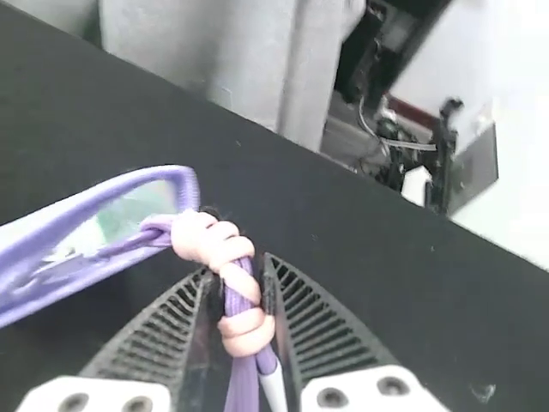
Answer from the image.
Input: Is the surface at (119, 399) or the surface at (521, 386) the nearer one?
Output: Depth-wise, of the surface at (119, 399) and the surface at (521, 386), the nearer is the surface at (119, 399).
Input: Of the two, the surface at (223, 37) and the surface at (244, 372), which is closest to the camera?
Output: In the comparison between the surface at (223, 37) and the surface at (244, 372), the closer to the camera is the surface at (244, 372).
Input: What is the depth value of the surface at (57, 43)? A rough figure will do.
Output: In camera coordinates, the surface at (57, 43) has a depth of 48 cm.
Input: Depth of the surface at (145, 395) from the viewer? A rough figure will do.
Output: The distance between the lens and the surface at (145, 395) is 7 cm.
Input: Need depth of the surface at (378, 284) from the camera. A rough figure will do.
Output: The range from the camera to the surface at (378, 284) is 38 cm.
